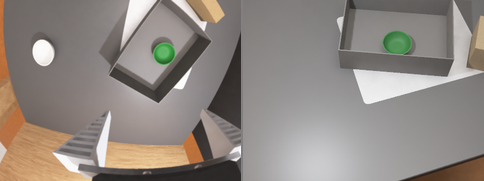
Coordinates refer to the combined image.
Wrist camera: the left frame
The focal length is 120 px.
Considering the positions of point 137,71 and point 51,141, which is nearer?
point 137,71

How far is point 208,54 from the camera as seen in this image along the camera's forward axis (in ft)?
1.240

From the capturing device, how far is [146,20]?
339mm

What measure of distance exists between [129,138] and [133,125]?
10.8 cm

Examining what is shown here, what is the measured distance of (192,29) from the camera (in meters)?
0.325

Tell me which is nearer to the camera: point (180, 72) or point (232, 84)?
point (180, 72)

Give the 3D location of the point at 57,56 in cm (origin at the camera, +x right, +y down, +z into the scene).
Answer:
(-24.1, -12.7, 41.7)

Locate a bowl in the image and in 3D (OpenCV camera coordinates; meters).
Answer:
[164, 53], at (0.148, -0.124, 0.389)

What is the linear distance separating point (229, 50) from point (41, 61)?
0.763 meters

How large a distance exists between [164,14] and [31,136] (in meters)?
0.879

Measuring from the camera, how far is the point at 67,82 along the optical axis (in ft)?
1.555

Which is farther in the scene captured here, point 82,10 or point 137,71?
point 137,71

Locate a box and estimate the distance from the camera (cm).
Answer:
[206, 10], 23.1 cm

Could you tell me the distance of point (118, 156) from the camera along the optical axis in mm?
594

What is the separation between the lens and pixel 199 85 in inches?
17.75

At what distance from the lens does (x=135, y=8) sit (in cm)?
32.3

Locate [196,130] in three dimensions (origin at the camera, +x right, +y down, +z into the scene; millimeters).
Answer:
(557, 301, 766)

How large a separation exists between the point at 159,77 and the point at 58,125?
58.4 cm

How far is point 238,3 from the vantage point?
23.8 cm

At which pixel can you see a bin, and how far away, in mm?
(141, 48), 390 mm
